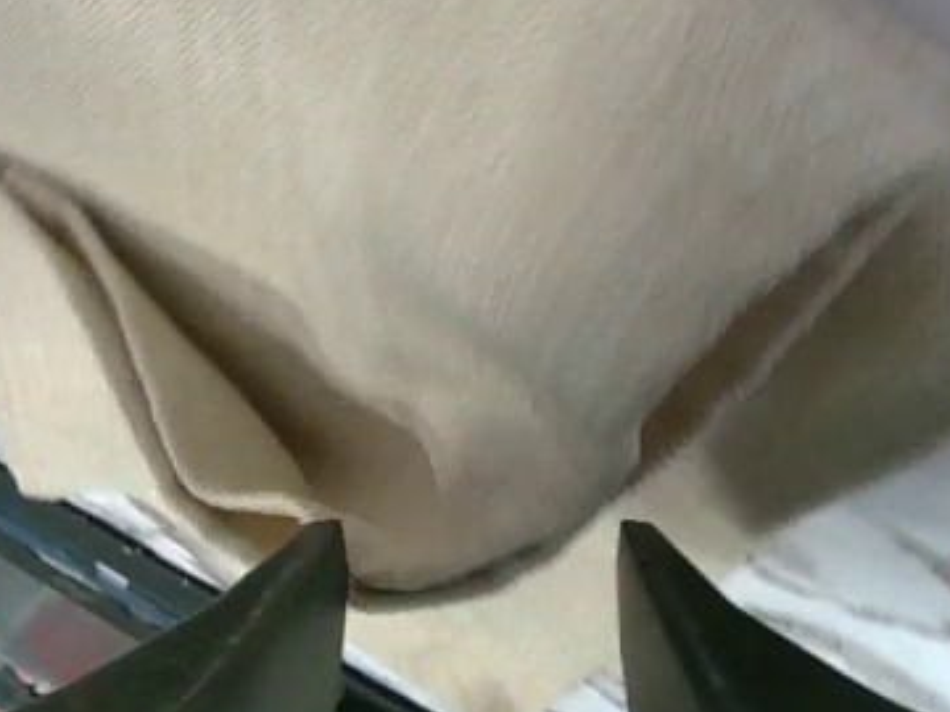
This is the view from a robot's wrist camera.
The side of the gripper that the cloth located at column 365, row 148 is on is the left.
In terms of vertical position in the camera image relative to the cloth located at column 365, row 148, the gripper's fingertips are further down.
